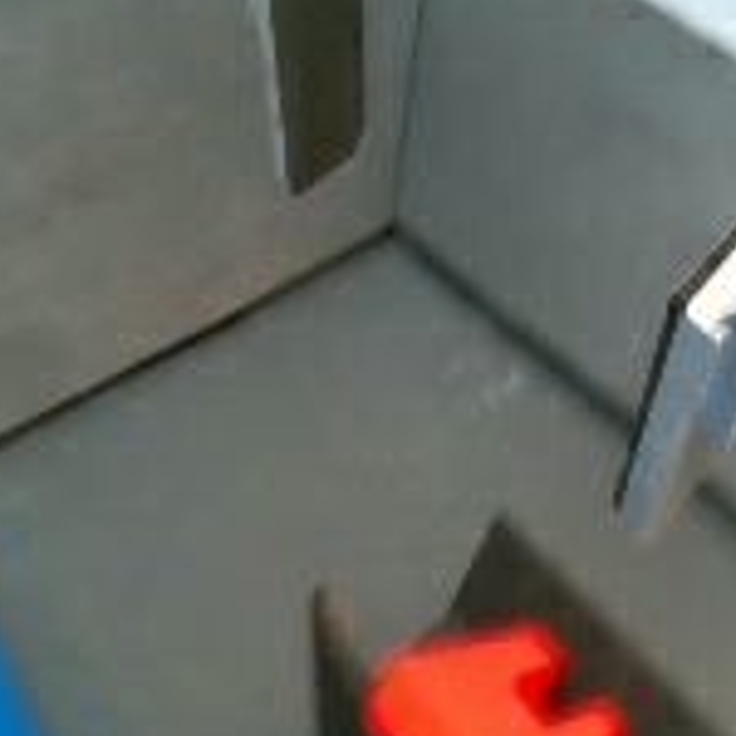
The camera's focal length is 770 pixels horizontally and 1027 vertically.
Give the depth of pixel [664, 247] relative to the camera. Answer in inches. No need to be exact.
17
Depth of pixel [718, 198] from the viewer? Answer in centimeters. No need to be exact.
42
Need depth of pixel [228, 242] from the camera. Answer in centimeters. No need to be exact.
47
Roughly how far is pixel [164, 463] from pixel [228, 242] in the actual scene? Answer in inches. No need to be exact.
5
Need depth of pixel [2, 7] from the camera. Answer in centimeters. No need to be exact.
42
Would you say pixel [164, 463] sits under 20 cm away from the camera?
No
